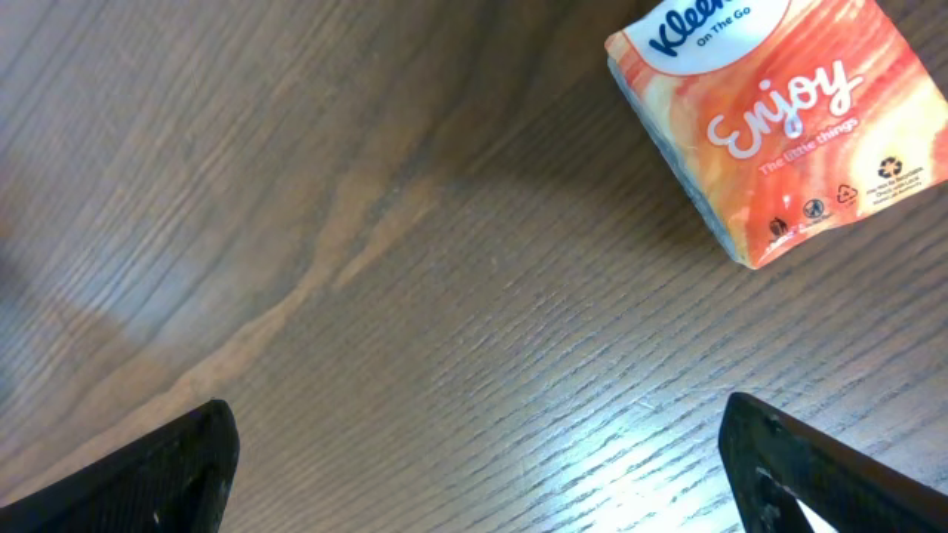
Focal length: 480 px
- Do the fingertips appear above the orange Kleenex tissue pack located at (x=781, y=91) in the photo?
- no
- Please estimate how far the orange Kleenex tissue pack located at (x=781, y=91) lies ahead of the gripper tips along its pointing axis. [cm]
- about 4.6 cm
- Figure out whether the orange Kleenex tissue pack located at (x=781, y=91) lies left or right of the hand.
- right
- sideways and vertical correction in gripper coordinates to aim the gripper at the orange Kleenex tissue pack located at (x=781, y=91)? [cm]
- right: 7.2 cm / up: 6.2 cm
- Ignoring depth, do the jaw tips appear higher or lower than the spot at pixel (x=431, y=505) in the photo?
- higher
